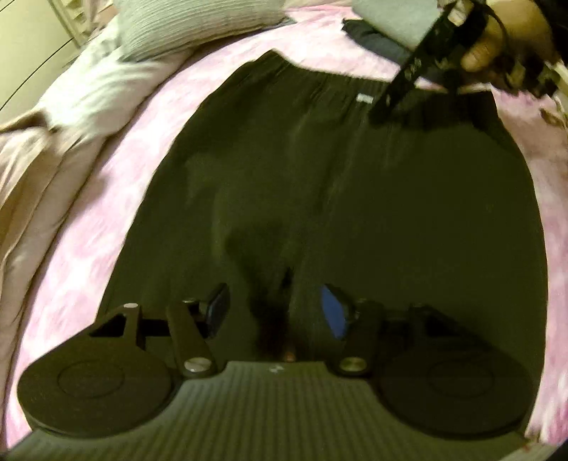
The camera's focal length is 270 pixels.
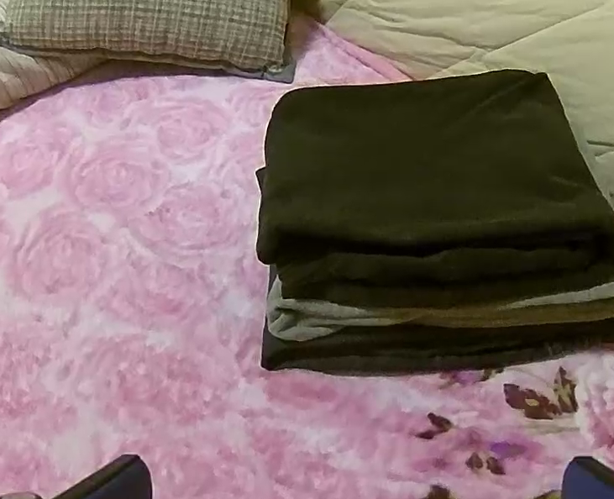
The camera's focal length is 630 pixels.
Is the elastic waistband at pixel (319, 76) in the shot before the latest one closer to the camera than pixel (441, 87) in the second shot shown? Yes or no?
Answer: yes
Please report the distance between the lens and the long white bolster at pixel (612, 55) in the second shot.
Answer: 0.594 metres
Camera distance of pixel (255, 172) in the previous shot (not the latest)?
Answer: 0.259 metres
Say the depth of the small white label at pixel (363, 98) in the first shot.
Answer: 0.279 metres
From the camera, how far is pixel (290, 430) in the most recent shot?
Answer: 0.490 metres
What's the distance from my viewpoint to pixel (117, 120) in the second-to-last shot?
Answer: 0.419 metres
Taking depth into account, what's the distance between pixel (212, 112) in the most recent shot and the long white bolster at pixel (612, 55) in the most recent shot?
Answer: 0.488 metres
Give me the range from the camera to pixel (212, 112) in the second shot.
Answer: 0.793 metres
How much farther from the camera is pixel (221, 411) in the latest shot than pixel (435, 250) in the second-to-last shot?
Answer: 0.317 metres
